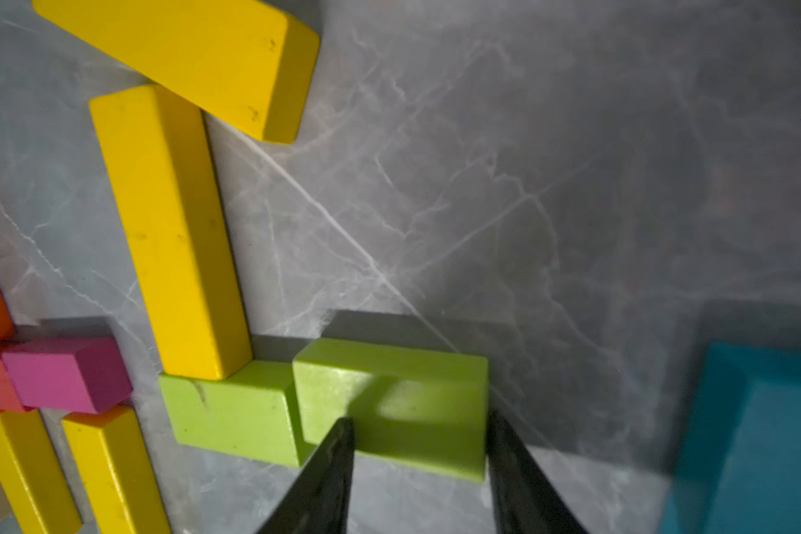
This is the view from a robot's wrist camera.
The horizontal offset in the image from the tool tip to the end green block at column 386, row 386 is 0.7 centimeters to the left.
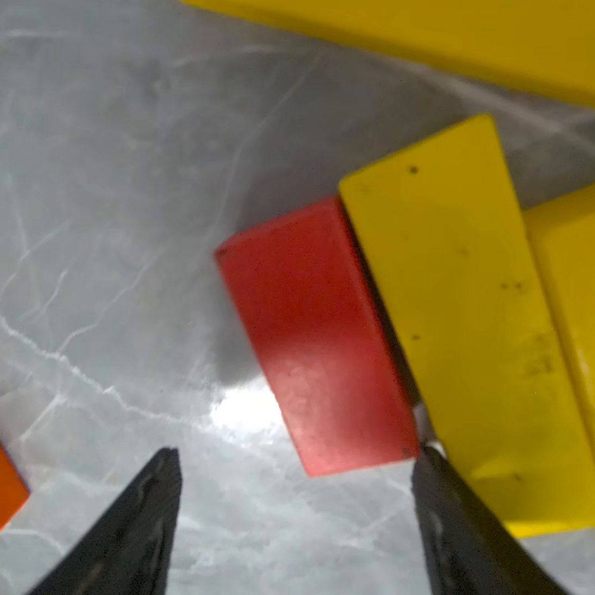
The horizontal offset in the image from the tool tip to the red block at column 313, row 331 is 0.7 centimeters to the right.
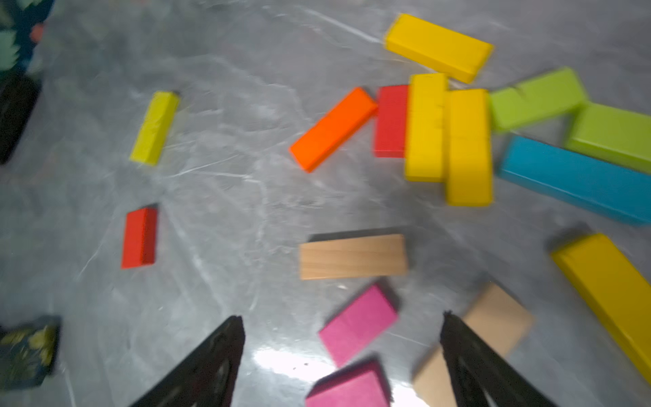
The horizontal offset in the image from the tool tip to the plain wood block at column 353, row 255 is 1.6 centimeters to the right.
